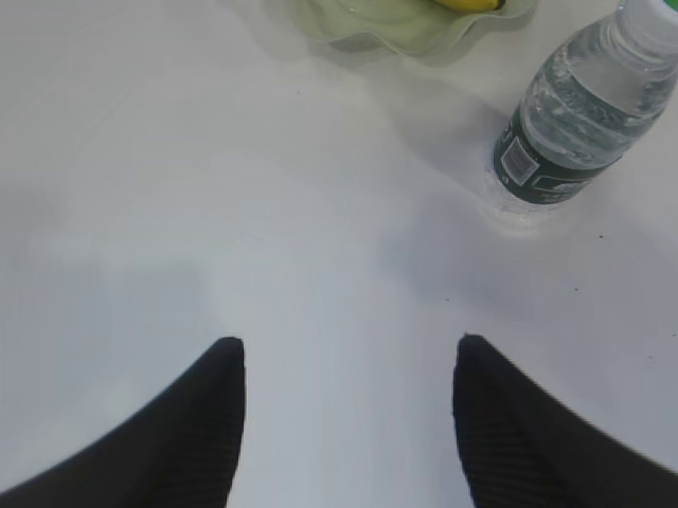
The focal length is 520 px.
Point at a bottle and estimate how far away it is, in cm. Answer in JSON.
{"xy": [601, 90], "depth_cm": 22.9}
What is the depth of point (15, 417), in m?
0.315
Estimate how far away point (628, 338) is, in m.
0.328
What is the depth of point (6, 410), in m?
0.316
